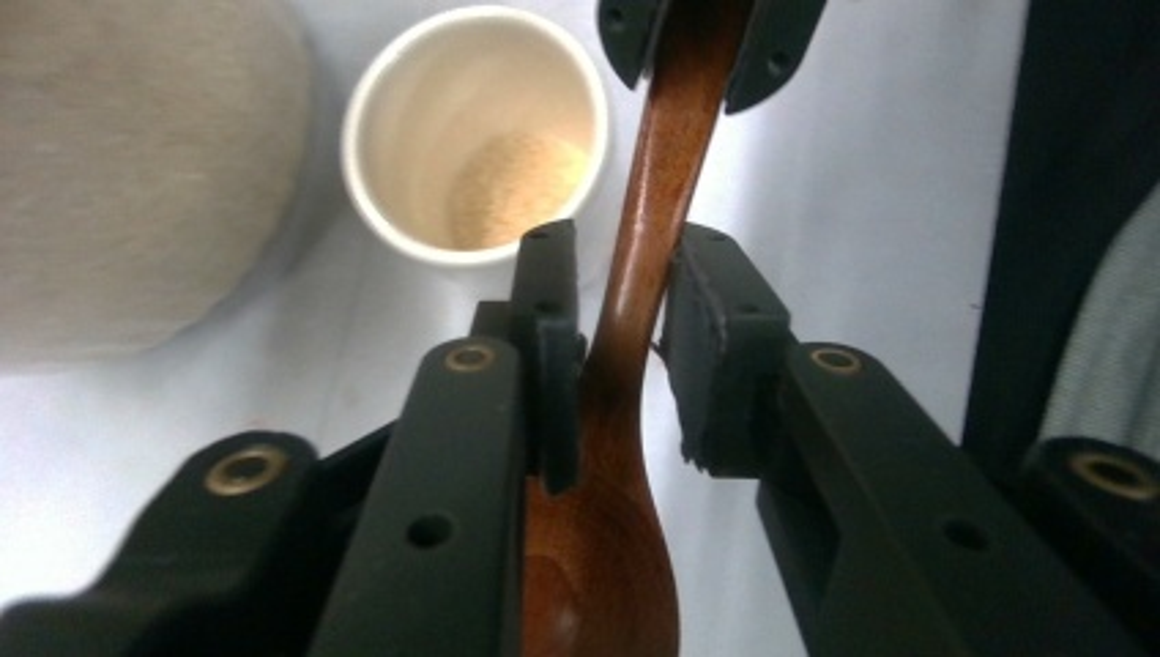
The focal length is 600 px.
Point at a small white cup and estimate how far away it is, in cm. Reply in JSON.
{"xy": [477, 113], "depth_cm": 17.4}
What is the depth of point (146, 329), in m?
0.18
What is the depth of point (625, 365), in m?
0.10
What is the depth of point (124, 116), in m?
0.13
